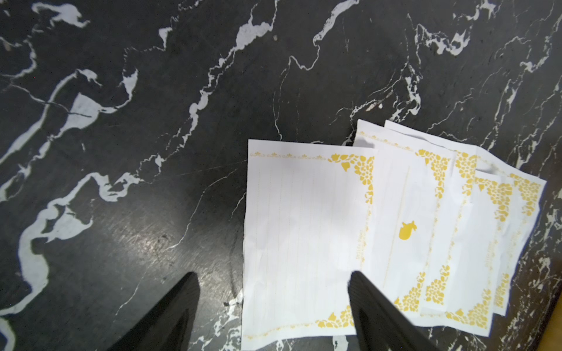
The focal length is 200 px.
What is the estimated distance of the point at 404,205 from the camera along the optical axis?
0.164 metres

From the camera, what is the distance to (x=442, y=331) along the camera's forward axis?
0.658 ft

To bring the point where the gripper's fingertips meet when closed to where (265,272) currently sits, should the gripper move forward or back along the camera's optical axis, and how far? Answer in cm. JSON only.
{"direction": "forward", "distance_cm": 4.9}

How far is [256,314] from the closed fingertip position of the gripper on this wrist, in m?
0.071

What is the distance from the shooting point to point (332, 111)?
5.92 inches

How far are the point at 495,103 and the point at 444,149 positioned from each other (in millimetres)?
93

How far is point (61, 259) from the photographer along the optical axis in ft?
0.369

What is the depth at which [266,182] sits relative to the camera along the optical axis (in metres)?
0.140

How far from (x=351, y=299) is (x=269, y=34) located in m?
0.156

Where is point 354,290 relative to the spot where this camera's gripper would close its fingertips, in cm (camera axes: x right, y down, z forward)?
(3.8, 0.3, -0.2)

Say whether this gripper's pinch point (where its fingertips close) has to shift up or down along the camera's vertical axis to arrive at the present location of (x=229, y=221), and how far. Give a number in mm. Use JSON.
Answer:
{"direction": "up", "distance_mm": 18}

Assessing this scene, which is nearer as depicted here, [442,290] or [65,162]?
[65,162]

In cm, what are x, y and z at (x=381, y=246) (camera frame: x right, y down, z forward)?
(8.8, 5.8, 16.2)

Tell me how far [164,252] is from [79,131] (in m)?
0.082

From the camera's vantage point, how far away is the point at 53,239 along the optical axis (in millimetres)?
111

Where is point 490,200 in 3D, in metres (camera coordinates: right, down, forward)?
(0.203, 0.025, 0.185)

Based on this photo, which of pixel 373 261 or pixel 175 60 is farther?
pixel 373 261

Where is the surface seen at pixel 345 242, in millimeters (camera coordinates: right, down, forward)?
(56, 53, 155)

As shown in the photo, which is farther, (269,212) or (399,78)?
(399,78)

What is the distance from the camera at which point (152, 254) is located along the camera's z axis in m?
0.125

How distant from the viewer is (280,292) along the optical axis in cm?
14.8

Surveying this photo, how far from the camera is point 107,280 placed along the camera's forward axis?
11.9 centimetres

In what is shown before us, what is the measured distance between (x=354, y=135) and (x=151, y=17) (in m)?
0.153

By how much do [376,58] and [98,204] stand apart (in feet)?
0.706

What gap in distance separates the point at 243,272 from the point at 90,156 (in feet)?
0.380
